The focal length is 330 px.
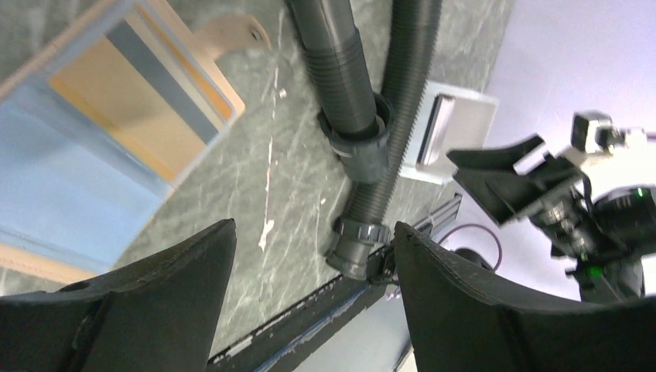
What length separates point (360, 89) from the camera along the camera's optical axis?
0.28 m

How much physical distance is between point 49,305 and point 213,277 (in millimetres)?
71

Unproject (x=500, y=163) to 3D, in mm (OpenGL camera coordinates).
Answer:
(225, 31, -433)

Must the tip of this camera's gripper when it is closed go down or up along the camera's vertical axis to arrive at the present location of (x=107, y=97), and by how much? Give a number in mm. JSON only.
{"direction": "up", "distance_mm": 67}

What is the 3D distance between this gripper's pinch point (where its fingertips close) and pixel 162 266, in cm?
7.0

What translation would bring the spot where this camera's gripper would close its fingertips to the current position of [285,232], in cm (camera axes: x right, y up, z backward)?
(-3.8, -2.9, -19.9)

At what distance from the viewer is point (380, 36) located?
13.78 inches

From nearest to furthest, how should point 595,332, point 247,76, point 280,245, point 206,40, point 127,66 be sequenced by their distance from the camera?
point 595,332, point 127,66, point 206,40, point 247,76, point 280,245

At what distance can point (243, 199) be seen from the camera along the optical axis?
287 millimetres

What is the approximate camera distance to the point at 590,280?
39.5 cm

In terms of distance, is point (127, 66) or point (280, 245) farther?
point (280, 245)

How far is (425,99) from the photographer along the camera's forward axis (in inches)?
16.29

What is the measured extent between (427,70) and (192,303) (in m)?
0.35

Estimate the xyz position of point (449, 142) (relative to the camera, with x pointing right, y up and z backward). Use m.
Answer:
(0.169, 0.063, -0.461)

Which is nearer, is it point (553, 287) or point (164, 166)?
point (164, 166)

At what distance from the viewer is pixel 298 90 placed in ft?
0.95

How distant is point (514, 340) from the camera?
0.05 m

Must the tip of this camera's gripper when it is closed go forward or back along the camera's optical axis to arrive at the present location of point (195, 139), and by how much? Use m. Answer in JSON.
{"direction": "forward", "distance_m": 0.074}

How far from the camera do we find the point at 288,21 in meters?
0.26

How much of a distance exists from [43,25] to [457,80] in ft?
1.80

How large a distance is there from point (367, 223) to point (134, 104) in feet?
0.93

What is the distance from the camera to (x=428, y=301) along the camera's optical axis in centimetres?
9.8

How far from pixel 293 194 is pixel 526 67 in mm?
638

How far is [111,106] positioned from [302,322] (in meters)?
0.36

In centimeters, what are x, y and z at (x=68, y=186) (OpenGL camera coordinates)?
(-13.9, 0.1, -17.7)

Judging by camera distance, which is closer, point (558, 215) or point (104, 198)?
point (104, 198)

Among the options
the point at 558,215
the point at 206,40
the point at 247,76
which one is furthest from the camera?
the point at 558,215
